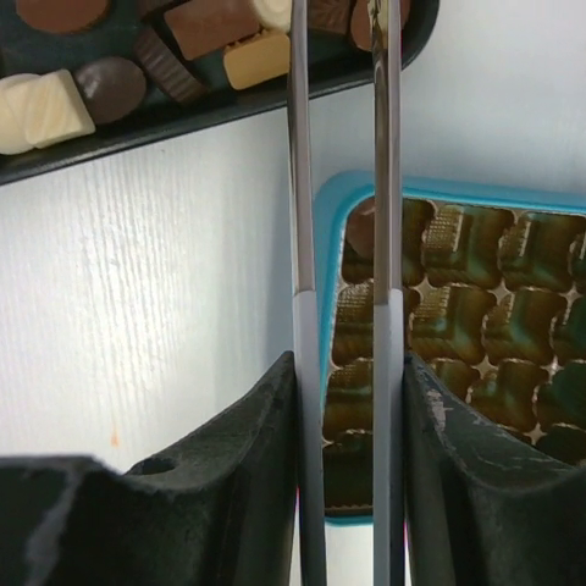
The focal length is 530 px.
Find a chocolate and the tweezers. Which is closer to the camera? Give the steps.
Chocolate: at (110, 78), depth ~ 22.5 cm
Tweezers: at (300, 67), depth ~ 14.4 cm
Comparison: 14.4 < 22.5
Closer to the camera: tweezers
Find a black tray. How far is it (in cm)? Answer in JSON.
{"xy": [16, 49], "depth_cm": 22.8}
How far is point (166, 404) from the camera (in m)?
0.299
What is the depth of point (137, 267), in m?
0.271
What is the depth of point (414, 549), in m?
0.102
